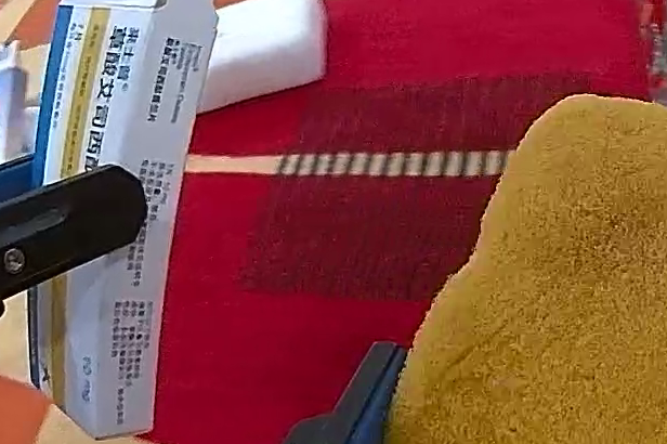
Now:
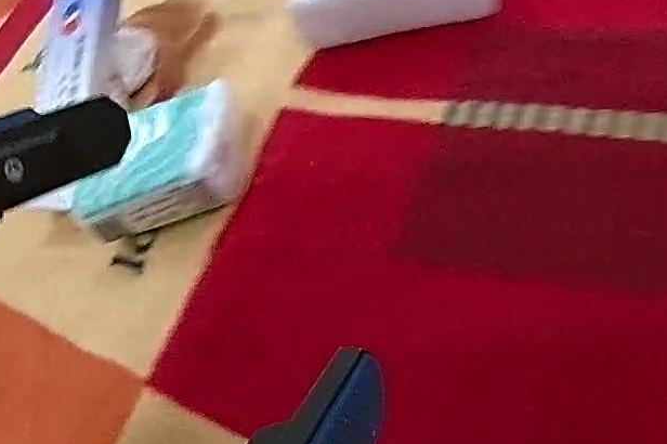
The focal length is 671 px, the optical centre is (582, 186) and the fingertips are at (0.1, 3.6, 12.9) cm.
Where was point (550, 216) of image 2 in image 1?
[356, 244]
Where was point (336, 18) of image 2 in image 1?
[195, 91]
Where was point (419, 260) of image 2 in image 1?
[254, 287]
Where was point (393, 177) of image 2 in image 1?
[237, 222]
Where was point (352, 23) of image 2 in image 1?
[208, 93]
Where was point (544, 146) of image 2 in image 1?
[356, 188]
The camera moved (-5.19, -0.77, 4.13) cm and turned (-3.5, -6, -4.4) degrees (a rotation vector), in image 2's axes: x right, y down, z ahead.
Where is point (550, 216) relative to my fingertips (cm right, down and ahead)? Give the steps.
Match in image 1: (356, 244)
Lens distortion: too large to triangulate
Estimated depth ≈ 21.4 cm
Right of the camera = (x - centre x) × depth / focal length = (550 - 582) × 21.4 / 671 = -1.0 cm
Down from the camera = (y - centre y) × depth / focal length = (216 - 186) × 21.4 / 671 = 1.0 cm
Offset = (right, down, depth) - fingertips = (-1.0, 1.0, 21.4) - (0.1, 3.6, 12.9) = (-1.1, -2.6, 8.5) cm
Would the fingertips close on that exact spot? no
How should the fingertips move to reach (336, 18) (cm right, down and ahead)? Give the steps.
Match in image 1: (195, 91)
Lens distortion: too large to triangulate
Estimated depth ≈ 26.5 cm
Right of the camera ≈ -10.4 cm
Down from the camera ≈ -7.1 cm
Offset = (right, down, depth) - fingertips = (-10.4, -7.1, 26.5) - (0.1, 3.6, 12.9) = (-10.5, -10.7, 13.6) cm
Would the fingertips close on that exact spot? no
